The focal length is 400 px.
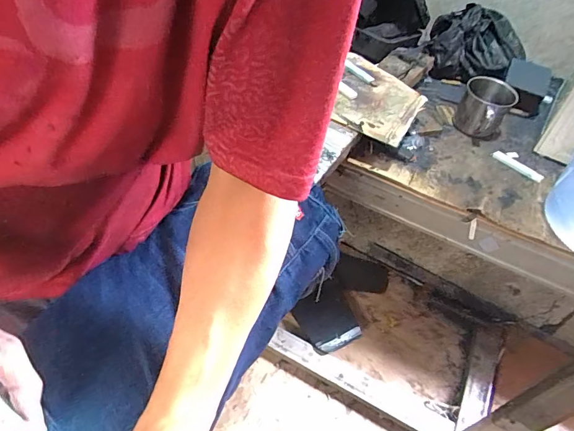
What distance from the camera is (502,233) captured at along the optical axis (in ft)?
1.847

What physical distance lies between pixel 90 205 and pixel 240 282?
170mm

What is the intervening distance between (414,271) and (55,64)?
4.370ft

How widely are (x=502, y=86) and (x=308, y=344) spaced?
0.888 meters

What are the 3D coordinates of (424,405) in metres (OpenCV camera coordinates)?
(0.402, 0.552, 1.158)

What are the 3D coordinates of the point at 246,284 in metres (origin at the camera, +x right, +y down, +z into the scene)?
(-0.031, 0.053, 0.306)

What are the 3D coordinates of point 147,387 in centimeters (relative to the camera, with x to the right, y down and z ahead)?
(-12.4, 15.3, 35.5)

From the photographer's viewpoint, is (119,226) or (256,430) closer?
(119,226)

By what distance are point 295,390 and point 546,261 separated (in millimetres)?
850

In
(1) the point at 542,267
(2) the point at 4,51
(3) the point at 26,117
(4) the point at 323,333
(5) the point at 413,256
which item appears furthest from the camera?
(5) the point at 413,256

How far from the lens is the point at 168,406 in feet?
0.998

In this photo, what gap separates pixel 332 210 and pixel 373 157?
0.176m

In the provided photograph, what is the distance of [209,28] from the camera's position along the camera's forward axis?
220 millimetres

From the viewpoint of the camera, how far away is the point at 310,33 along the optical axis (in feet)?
0.754

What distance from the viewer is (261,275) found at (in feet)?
1.010

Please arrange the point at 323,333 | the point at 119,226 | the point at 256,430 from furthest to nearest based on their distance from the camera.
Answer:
1. the point at 323,333
2. the point at 256,430
3. the point at 119,226

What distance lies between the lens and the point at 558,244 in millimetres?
527

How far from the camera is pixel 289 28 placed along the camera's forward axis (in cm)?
22.8

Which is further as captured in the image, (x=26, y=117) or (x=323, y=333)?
(x=323, y=333)

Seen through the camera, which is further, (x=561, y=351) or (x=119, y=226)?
(x=561, y=351)

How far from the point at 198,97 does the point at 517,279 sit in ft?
4.134

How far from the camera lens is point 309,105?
24.7cm

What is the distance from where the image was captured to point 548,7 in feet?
2.753
